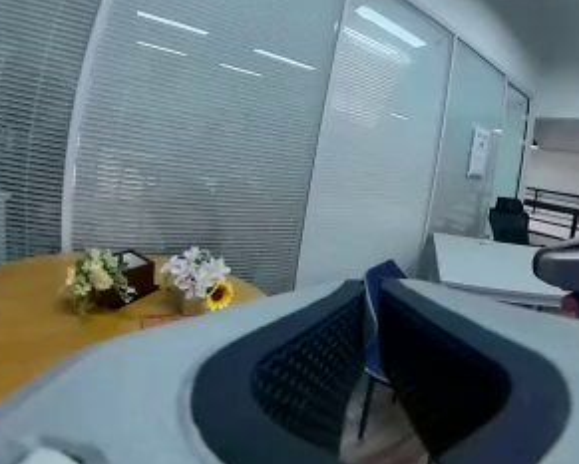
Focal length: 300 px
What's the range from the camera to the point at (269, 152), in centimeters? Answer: 146.4 centimeters.
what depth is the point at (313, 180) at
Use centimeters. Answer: 162.0 centimeters.
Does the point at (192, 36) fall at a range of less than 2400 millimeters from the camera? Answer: Yes.
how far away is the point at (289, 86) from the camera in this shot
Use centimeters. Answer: 138.1 centimeters.
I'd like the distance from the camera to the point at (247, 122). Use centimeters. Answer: 136.1 centimeters.
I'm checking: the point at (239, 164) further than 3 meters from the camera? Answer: No.
